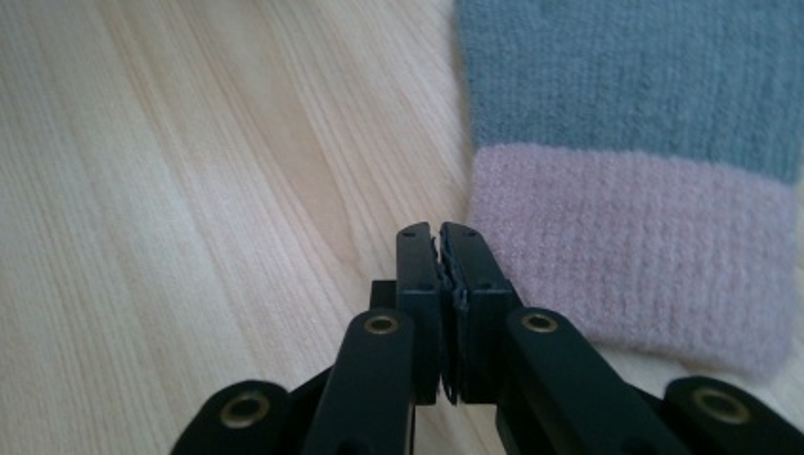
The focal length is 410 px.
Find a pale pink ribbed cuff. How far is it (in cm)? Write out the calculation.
Pixel: (643, 241)
Edges: (612, 342), (654, 157)
Size in pixels = √((654 - 612)² + (342 - 157)²) = 190 px
Actual size ≈ 5.0 cm
Depth = focal length · actual size / size in pixels = 410 · 5.0 / 190 = 10.8 cm
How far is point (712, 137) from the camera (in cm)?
11.0
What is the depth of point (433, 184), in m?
0.128
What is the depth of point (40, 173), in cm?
14.1
